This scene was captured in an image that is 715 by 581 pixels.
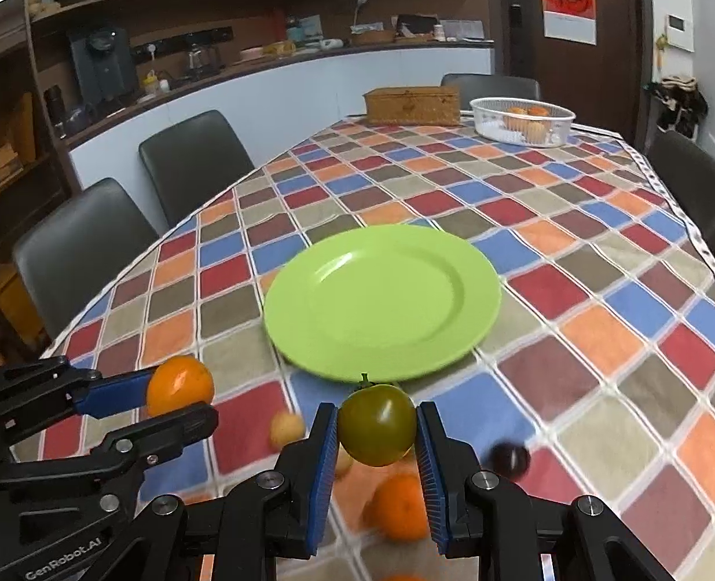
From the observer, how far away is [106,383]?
0.441 feet

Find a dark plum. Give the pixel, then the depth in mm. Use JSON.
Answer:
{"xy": [510, 459], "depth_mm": 182}

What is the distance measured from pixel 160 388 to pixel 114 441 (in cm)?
3.8

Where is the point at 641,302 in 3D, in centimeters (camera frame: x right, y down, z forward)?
(29.5, 0.6, 28.6)

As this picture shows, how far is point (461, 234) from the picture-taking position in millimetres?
418

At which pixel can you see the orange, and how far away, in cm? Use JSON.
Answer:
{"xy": [180, 385], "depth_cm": 14.0}

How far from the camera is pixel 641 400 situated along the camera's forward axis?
0.206m

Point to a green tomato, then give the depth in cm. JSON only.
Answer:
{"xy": [377, 424], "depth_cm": 10.6}

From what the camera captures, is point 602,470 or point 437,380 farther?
point 437,380

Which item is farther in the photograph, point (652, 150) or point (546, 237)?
point (652, 150)

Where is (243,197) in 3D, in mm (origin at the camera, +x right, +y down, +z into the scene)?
(-215, -177, 635)

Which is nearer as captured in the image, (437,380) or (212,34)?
(437,380)

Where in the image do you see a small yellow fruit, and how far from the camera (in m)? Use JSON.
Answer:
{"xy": [288, 430], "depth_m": 0.224}

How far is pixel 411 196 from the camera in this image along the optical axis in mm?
522

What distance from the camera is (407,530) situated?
158mm

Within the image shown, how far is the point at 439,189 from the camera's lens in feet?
1.734

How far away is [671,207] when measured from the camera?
0.430 m

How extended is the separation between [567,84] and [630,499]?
2.399 metres

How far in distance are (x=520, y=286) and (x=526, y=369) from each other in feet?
0.346

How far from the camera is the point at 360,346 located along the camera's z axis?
0.296 metres

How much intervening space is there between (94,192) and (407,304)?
0.892m
